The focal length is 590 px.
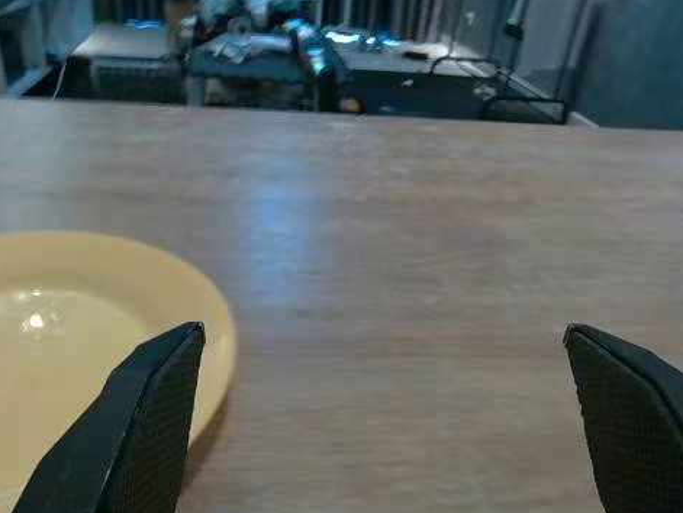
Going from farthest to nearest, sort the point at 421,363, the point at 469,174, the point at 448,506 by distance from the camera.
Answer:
1. the point at 469,174
2. the point at 421,363
3. the point at 448,506

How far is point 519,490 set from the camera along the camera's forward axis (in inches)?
8.41

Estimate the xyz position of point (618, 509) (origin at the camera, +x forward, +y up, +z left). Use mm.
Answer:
(88, -38, -41)

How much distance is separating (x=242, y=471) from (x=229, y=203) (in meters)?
0.232

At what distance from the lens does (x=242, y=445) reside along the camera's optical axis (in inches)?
8.56

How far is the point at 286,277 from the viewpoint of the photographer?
1.065 ft

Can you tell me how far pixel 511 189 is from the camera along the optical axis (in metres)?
0.484

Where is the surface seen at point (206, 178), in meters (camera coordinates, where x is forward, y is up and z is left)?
(0.440, 0.059, 0.102)

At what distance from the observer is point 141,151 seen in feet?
1.563

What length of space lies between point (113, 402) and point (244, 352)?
18.5 cm

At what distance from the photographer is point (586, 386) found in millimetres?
102

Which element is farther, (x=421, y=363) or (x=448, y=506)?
(x=421, y=363)

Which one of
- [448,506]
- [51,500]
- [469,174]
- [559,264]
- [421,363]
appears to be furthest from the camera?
[469,174]

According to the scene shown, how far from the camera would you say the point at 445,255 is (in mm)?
368

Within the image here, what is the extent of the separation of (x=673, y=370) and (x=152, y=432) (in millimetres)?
75

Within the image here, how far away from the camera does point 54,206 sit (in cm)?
37.6

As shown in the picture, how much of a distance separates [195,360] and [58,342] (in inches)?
7.23

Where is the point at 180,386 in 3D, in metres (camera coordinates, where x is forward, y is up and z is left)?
(0.093, -0.021, 0.026)

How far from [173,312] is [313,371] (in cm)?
7.4

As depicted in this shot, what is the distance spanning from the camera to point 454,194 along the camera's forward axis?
1.505 feet

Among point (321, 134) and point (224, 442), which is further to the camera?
point (321, 134)

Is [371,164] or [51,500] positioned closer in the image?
[51,500]

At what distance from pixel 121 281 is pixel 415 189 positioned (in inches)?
9.77
